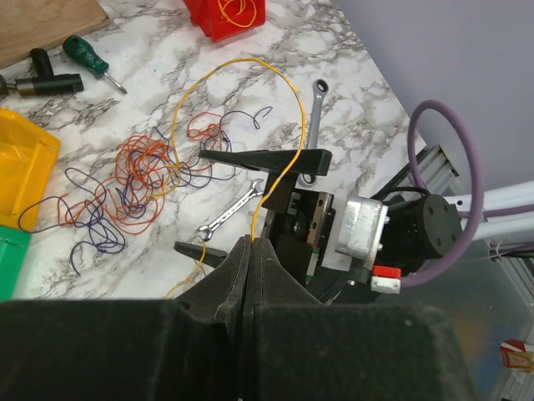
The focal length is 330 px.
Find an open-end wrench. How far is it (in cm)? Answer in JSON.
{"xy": [206, 231], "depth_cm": 49.9}
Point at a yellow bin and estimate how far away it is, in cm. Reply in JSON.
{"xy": [28, 149], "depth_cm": 41.1}
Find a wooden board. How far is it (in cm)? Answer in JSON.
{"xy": [32, 24], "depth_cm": 44.1}
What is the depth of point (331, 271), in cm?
58.2
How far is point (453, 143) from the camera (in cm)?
75.8
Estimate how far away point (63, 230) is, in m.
0.418
